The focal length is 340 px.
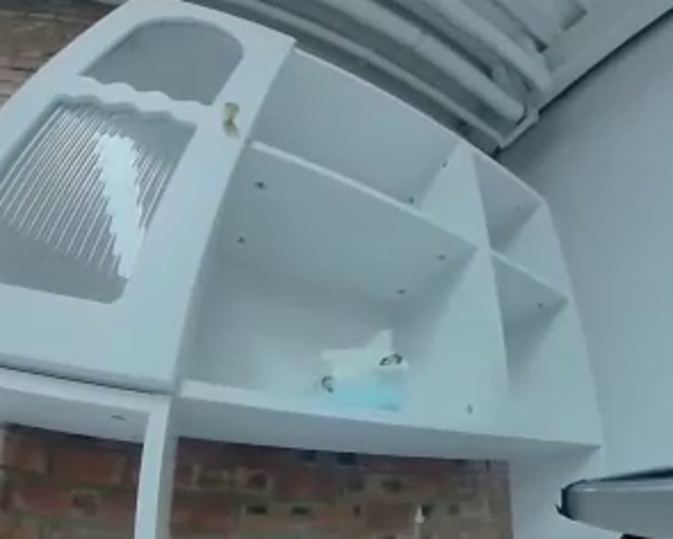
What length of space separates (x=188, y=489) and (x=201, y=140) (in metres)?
0.48

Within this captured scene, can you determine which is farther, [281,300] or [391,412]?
[281,300]

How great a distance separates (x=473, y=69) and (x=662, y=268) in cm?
90.8

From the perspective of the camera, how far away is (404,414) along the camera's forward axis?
0.34 metres

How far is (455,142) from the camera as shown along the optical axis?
756mm

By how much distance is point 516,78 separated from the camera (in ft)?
4.44

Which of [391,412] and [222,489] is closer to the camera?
[391,412]

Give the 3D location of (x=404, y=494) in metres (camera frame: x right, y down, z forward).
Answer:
(0.128, 0.448, 0.583)

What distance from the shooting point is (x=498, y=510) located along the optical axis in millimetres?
642

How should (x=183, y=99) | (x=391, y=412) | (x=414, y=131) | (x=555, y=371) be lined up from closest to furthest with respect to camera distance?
(x=391, y=412), (x=183, y=99), (x=555, y=371), (x=414, y=131)

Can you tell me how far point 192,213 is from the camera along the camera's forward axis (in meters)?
0.35

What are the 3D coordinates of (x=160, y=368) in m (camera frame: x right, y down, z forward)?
(-0.141, 0.070, 0.259)

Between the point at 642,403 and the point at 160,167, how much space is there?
3.521 ft

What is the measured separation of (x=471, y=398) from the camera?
1.491 ft

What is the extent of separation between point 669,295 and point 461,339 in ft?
2.22

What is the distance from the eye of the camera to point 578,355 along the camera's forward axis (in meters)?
0.58

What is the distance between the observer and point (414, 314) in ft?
2.24

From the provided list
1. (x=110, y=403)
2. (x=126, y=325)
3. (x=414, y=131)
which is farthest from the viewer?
(x=414, y=131)

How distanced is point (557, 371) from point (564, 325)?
104 millimetres

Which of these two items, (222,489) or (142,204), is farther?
(222,489)

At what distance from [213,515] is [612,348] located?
1.05 meters

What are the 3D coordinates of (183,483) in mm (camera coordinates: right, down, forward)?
(-255, 311, 460)

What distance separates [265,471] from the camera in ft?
1.70
